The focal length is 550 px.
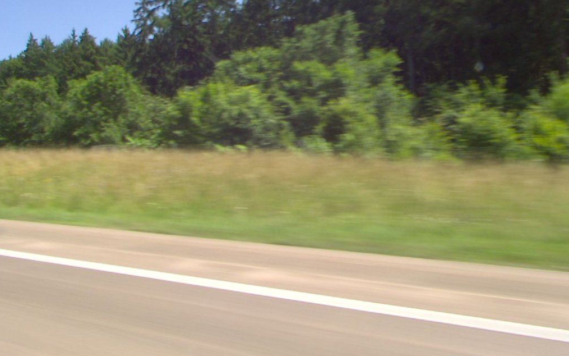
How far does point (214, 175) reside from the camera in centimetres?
1587

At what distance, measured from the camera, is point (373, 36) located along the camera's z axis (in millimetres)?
51902

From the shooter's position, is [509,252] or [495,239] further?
[495,239]

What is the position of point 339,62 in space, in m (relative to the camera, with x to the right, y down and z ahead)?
(3.52, -7.18, 35.15)

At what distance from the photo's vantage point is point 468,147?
23168mm

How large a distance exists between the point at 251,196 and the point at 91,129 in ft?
131

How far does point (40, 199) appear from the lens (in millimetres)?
16593

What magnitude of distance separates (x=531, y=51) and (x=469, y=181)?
35.7 metres

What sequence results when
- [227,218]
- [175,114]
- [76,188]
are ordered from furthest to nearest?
1. [175,114]
2. [76,188]
3. [227,218]

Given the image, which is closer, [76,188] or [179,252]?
[179,252]

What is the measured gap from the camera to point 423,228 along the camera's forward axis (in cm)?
1055

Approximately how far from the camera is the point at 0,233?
10.7m

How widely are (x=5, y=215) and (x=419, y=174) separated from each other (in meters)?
10.3

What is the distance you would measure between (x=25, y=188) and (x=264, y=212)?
977cm

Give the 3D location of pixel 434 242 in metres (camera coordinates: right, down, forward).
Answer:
(2.55, 1.04, 9.47)

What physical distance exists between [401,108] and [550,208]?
27.6 metres

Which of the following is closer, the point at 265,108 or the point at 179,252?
the point at 179,252

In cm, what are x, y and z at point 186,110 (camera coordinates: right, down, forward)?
(-581, -380, 3219)

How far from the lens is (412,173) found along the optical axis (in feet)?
50.0

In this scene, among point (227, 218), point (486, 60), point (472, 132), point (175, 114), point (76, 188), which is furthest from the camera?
point (486, 60)

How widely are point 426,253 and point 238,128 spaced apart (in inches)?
937

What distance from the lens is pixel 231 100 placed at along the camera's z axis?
31.3 metres

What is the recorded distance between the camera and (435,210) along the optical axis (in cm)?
1121
